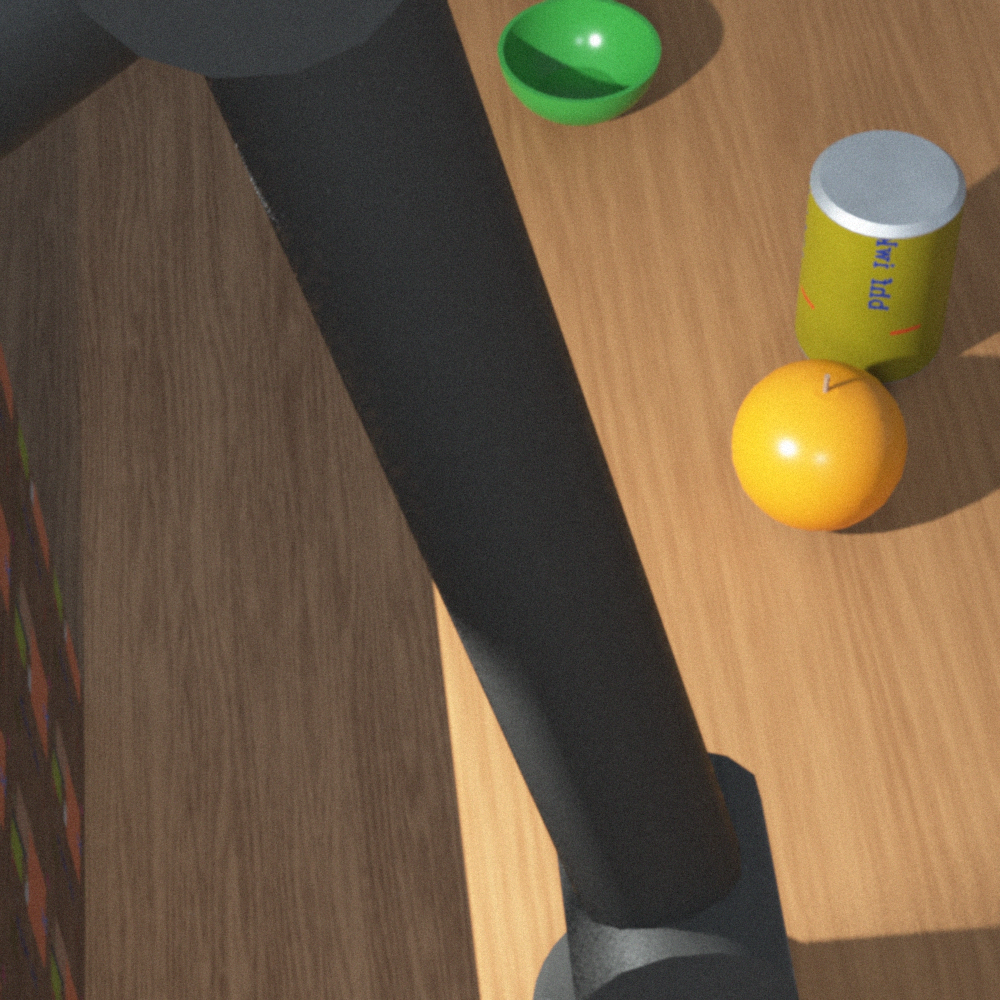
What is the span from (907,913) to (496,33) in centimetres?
60.2

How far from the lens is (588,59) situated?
1446mm

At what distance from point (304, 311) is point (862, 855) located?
5.052ft

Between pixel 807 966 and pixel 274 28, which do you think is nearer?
pixel 274 28

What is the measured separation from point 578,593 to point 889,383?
54.6 centimetres

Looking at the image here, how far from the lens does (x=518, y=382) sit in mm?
708

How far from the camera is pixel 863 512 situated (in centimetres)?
120.2

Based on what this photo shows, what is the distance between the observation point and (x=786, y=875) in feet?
3.65

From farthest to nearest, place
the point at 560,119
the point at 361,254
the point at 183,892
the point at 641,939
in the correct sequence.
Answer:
the point at 183,892 → the point at 560,119 → the point at 641,939 → the point at 361,254

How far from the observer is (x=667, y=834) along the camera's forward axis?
2.902 feet

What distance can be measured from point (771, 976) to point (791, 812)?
204mm

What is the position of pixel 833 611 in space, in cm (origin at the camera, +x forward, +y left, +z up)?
(120.4, -15.5, -5.2)

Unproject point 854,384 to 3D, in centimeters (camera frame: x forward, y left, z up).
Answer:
(119.5, -16.4, 5.3)

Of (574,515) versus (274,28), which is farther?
(574,515)

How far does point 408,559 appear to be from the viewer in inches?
93.46

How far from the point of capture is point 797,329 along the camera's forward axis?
4.277 ft

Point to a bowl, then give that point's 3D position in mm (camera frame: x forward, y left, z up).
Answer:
[579,59], at (1446, -44, 246)

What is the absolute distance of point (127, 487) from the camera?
243.5cm
